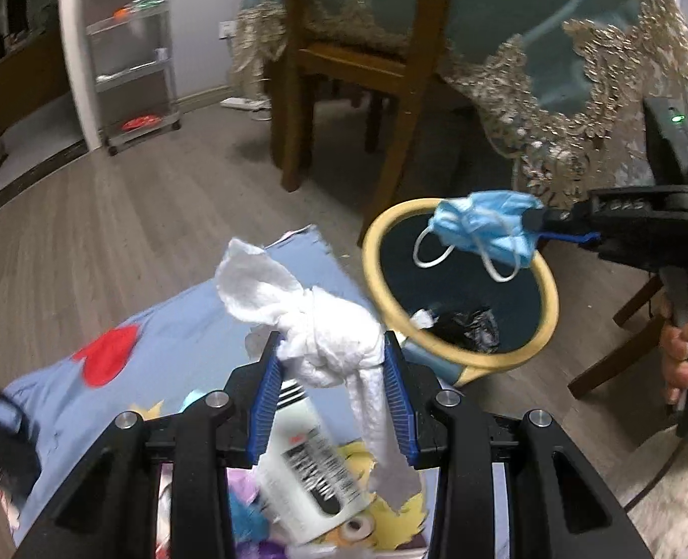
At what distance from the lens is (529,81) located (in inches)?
12.24

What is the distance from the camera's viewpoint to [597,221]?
14.8 cm

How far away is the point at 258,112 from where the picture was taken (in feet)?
4.006

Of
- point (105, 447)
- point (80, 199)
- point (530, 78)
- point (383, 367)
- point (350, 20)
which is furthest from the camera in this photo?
point (80, 199)

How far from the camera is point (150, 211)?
749 mm

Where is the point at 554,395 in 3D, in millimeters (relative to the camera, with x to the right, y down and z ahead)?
(453, 253, 524)

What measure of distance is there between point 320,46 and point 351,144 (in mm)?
535

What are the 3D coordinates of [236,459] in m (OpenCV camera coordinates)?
(-0.026, 0.045, 0.064)

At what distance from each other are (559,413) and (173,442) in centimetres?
70.6

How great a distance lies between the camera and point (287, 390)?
0.239m

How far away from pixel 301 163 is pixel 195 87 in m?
0.888

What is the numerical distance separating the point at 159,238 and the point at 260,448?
0.779 meters

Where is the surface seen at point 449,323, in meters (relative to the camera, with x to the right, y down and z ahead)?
(0.161, 0.068, 0.452)

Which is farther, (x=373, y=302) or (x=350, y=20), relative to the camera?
(x=350, y=20)

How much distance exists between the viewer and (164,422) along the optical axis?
69 millimetres

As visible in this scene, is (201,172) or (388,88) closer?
(388,88)

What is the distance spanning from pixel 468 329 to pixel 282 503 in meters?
0.367

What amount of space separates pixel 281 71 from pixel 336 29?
21.0cm

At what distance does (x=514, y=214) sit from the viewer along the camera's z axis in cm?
20.8

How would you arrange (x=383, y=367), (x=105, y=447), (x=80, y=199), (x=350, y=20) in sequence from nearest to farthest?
(x=105, y=447) → (x=383, y=367) → (x=350, y=20) → (x=80, y=199)

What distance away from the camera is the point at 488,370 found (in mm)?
274

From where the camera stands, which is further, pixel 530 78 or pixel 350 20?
pixel 350 20

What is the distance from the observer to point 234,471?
19.6 cm
